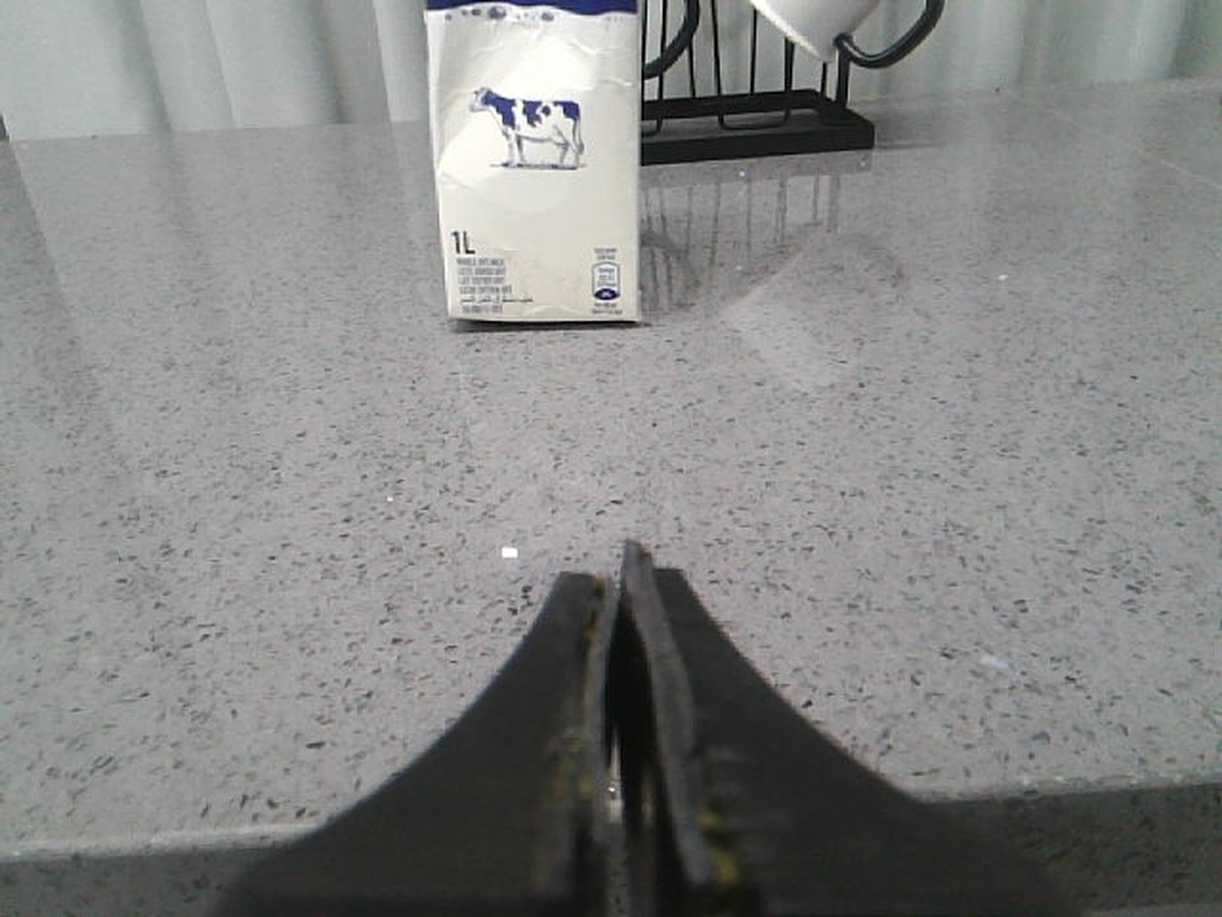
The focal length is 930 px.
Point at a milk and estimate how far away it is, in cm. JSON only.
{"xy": [535, 163], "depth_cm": 32.7}
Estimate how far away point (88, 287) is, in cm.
42.7
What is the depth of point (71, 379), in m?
0.340
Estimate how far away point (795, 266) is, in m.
0.410
